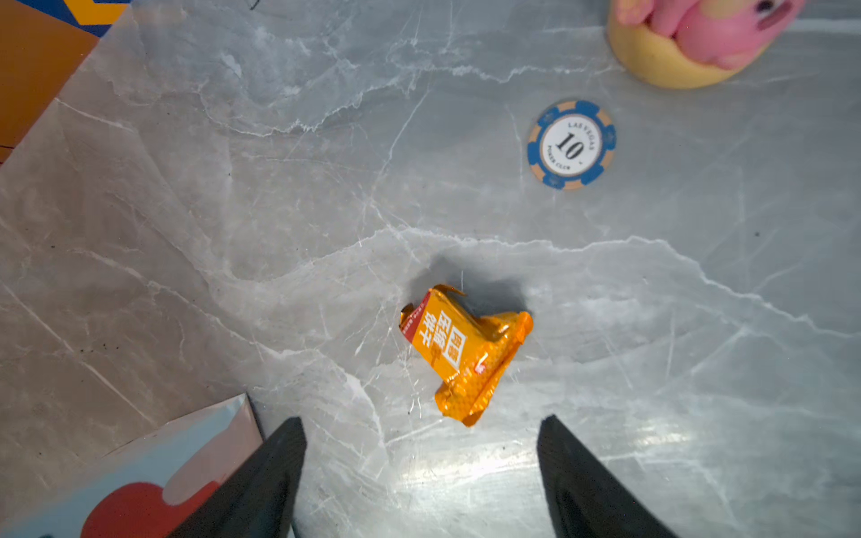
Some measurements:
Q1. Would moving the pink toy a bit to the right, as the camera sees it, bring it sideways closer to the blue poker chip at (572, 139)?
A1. no

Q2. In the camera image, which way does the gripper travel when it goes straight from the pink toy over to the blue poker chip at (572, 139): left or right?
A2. left

